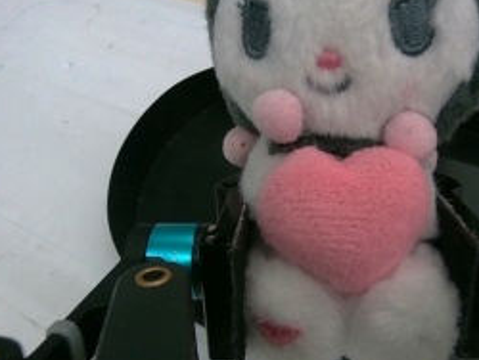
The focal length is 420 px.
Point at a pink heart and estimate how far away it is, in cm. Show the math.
Location: (345, 211)
Opposite edges: (280, 164), (410, 246)
Size in the image = √((410 − 280)² + (246 − 164)²) = 154 px
Actual size ≈ 2.8 cm
Distance from the camera = focal length × actual size ÷ size in the image = 420 × 2.8 ÷ 154 = 7.6 cm
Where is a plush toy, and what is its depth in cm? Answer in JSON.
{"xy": [357, 41], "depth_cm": 7.3}
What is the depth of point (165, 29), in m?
0.313
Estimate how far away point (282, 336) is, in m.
0.079
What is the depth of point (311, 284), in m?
0.078
